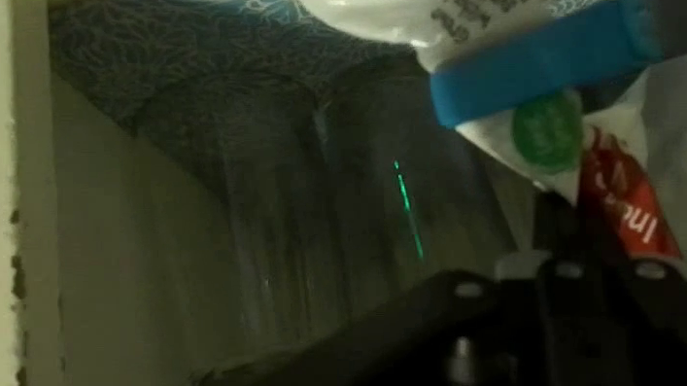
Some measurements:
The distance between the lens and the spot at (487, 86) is 138 mm.
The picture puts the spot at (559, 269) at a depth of 123 mm.
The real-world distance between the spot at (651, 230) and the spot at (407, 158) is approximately 188 mm.
